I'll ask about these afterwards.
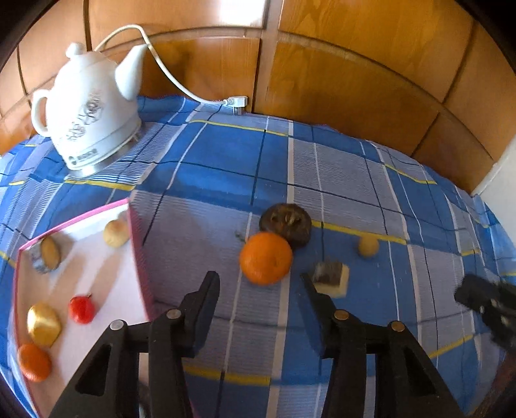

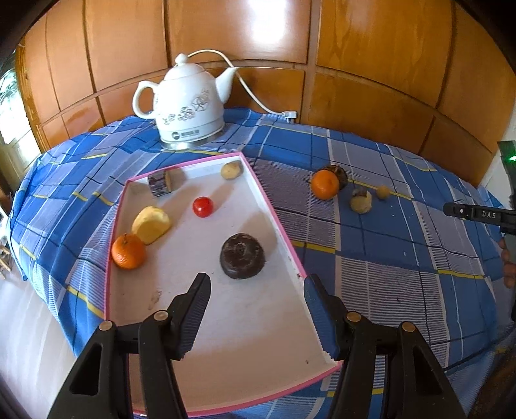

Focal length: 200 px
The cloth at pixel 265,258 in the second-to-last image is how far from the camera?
0.141 m.
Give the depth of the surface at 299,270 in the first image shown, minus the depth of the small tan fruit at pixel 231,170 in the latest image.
-0.099 m.
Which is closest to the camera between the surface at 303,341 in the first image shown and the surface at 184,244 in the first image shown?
The surface at 303,341 in the first image shown.
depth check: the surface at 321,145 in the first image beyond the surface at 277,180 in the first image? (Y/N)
Y.
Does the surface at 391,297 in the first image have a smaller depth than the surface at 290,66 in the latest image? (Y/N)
Y.
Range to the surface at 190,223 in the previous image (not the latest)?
0.182 m.
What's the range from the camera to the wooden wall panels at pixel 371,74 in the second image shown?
0.318 m.
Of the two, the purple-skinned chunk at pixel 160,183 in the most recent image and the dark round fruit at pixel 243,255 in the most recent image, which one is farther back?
The purple-skinned chunk.
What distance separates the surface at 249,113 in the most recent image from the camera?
0.481 m.
